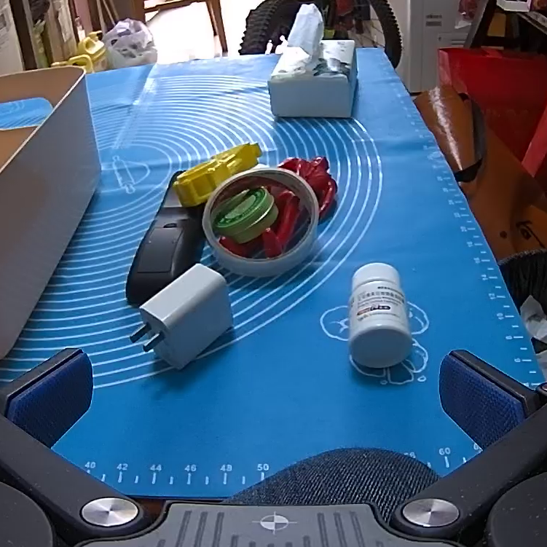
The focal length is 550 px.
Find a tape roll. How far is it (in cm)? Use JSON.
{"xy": [261, 223], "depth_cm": 40.6}
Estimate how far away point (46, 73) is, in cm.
49.3
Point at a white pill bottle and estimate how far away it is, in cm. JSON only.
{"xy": [374, 315], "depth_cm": 30.7}
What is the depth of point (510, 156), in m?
0.859
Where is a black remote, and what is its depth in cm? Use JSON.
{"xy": [159, 254], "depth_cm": 39.4}
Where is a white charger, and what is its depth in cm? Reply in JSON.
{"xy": [186, 315], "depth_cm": 31.6}
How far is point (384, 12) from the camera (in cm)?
155.6
